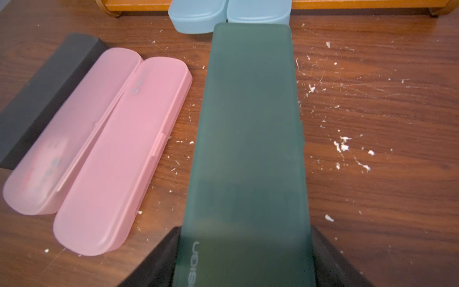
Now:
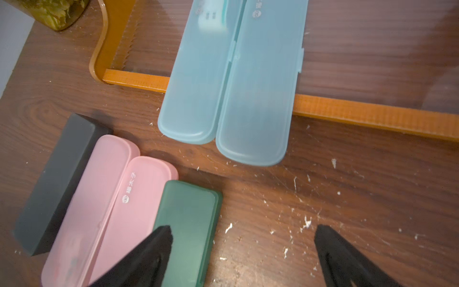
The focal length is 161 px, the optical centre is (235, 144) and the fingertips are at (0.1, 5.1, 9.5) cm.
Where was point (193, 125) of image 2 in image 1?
[203, 9]
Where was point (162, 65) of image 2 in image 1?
out of view
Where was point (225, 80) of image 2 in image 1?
out of view
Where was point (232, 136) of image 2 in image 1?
[241, 8]
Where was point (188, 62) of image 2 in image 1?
out of view
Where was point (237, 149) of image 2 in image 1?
[247, 15]
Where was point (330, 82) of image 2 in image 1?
out of view
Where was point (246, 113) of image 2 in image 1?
out of view
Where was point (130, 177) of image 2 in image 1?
[142, 72]
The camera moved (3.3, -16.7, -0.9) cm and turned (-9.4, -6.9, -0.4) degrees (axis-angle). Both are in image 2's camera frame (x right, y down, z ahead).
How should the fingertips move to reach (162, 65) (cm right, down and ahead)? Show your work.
In image 1: out of view, so can't triangulate
Depth by eye ≈ 26.2 cm
Right of the camera ≈ -12.0 cm
Down from the camera ≈ -12.0 cm
Offset = (right, down, depth) - fingertips = (-12.0, -12.0, 26.2) - (0.1, 5.1, 9.5) = (-12.1, -17.1, 16.7) cm
Between the fingers? no
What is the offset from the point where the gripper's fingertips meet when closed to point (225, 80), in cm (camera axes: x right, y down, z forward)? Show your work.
In image 1: out of view, so can't triangulate
Depth by eye ≈ 18.9 cm
Right of the camera ≈ -1.2 cm
Down from the camera ≈ -7.0 cm
Offset = (right, down, depth) - fingertips = (-1.2, -7.0, 18.9) - (0.1, 5.1, 9.5) = (-1.3, -12.1, 9.4) cm
Between the fingers? no
